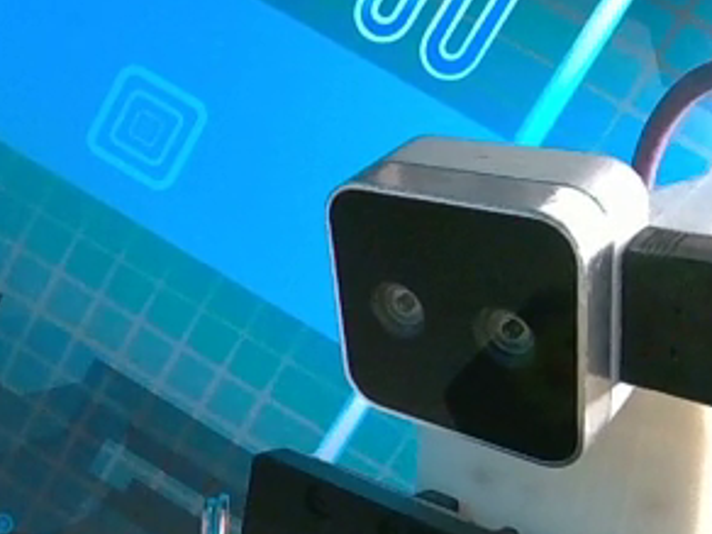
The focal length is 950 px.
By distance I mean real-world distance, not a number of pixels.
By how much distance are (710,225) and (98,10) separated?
0.616 m

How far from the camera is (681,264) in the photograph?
5.38 inches

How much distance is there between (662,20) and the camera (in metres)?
0.675

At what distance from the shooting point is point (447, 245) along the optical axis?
5.87 inches

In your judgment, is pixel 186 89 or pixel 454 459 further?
pixel 186 89

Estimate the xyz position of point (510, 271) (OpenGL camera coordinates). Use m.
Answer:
(0.022, -0.001, -0.144)

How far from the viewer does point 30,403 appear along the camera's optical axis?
2.403ft

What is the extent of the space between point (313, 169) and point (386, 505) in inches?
21.30

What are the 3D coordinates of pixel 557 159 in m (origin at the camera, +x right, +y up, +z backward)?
(0.030, 0.017, -0.152)

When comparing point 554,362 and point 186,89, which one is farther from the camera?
point 186,89

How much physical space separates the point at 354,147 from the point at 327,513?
1.756 feet

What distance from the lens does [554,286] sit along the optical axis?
14.1 cm

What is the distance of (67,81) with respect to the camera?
2.266ft

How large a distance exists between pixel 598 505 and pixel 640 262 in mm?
49

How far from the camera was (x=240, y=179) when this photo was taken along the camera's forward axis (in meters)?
0.700

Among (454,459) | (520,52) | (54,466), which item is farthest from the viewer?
(54,466)

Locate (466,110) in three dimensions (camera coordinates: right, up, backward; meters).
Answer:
(0.075, 0.110, -0.687)

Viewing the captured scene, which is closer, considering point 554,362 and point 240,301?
point 554,362

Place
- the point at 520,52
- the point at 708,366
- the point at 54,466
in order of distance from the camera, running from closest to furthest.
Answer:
the point at 708,366
the point at 520,52
the point at 54,466

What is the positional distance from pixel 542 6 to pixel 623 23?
5.4 cm

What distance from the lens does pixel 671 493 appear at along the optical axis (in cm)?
16.0

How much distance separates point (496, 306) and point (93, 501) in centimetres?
66.4

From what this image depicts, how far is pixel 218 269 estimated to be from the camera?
71.1 cm
